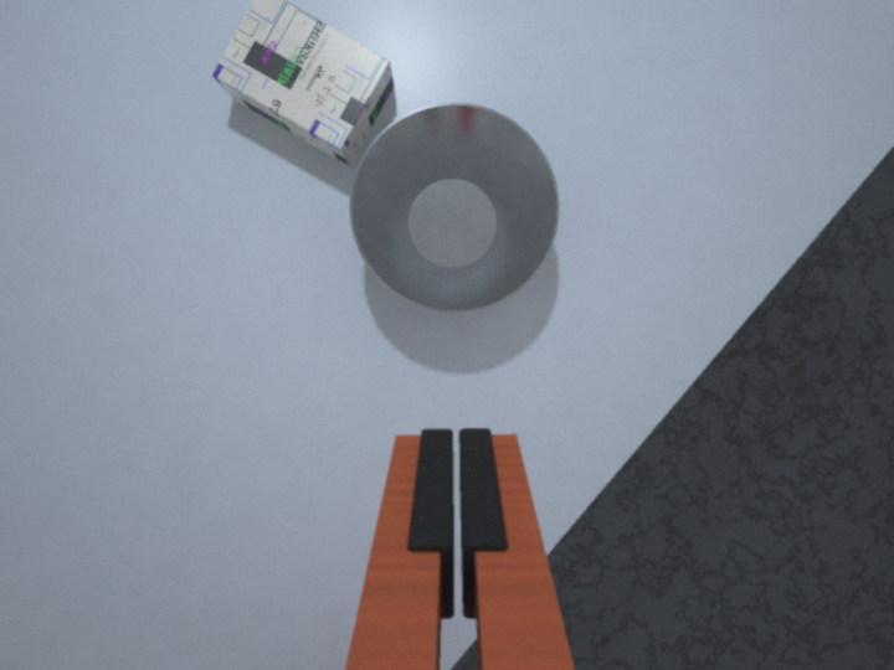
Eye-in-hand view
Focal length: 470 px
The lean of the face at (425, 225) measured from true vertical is 90°.
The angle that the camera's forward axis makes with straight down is 2°.
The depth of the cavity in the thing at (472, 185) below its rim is 5.8 cm.
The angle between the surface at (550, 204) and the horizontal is 53°.
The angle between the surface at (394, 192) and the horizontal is 52°.
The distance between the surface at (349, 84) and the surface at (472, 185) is 13.9 cm.
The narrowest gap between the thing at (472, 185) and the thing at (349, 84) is 3.3 cm.
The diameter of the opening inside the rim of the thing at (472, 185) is 17.2 cm.
